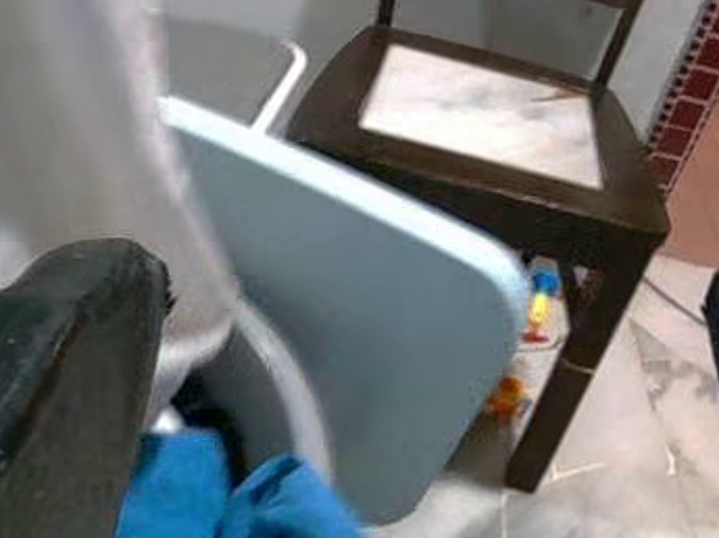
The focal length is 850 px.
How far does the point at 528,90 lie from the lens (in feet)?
3.441

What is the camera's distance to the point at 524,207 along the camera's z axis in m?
0.839

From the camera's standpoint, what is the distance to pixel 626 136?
99.1 cm

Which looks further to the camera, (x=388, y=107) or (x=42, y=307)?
(x=388, y=107)

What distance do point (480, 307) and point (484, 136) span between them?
0.570 meters

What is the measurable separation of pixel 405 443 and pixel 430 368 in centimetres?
4.8

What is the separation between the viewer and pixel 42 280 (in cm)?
8.2

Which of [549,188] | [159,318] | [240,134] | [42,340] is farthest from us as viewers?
[549,188]

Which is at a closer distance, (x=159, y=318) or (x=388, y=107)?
(x=159, y=318)

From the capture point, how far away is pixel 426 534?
3.261ft

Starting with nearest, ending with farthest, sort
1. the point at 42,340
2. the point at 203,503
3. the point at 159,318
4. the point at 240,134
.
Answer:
the point at 42,340 → the point at 159,318 → the point at 203,503 → the point at 240,134

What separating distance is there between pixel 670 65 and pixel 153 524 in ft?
3.589

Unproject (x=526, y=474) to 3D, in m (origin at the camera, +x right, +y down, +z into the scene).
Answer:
(0.210, 0.260, 1.060)

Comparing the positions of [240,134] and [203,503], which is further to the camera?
[240,134]

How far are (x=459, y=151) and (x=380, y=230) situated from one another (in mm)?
518

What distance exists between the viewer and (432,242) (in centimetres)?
38.9

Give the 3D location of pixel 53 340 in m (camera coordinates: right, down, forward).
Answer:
(-0.026, 0.006, 0.073)

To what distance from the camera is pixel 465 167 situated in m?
0.864

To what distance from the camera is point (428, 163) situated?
2.800 ft

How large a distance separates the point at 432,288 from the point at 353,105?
56.5cm

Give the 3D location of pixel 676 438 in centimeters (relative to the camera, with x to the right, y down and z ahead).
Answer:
(44.8, 24.1, 117.8)

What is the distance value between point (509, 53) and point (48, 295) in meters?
1.208

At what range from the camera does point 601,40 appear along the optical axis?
1187 millimetres
